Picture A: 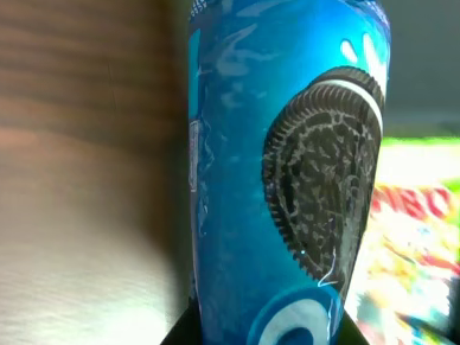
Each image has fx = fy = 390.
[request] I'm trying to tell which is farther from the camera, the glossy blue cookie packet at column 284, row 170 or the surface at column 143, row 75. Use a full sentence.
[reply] Of the glossy blue cookie packet at column 284, row 170 and the surface at column 143, row 75, the one with the larger depth is the surface at column 143, row 75.
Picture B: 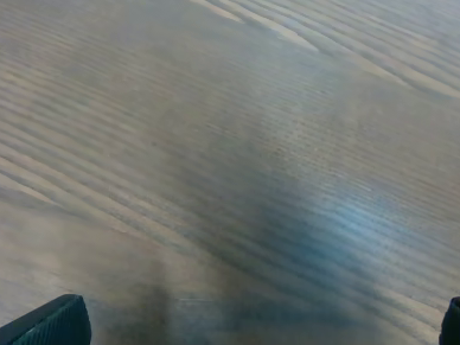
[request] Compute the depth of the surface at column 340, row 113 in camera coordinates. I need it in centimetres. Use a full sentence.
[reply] Along the camera's viewing axis, the surface at column 340, row 113 is 25.4 cm out.
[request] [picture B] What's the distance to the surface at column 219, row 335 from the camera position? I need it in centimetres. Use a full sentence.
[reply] The surface at column 219, row 335 has a depth from the camera of 17.4 cm.
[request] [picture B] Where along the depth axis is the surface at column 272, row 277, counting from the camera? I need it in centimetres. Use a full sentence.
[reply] The distance from the camera to the surface at column 272, row 277 is 19.1 cm.
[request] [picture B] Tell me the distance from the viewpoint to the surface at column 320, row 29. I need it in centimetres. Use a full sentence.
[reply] The surface at column 320, row 29 appears at a camera distance of 29.8 cm.
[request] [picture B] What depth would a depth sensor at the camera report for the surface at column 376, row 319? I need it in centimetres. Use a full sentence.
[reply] The surface at column 376, row 319 sits 18.5 cm from the camera.
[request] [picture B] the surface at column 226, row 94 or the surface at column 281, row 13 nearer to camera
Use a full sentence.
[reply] Of the surface at column 281, row 13 and the surface at column 226, row 94, the one nearer the lens is the surface at column 226, row 94.
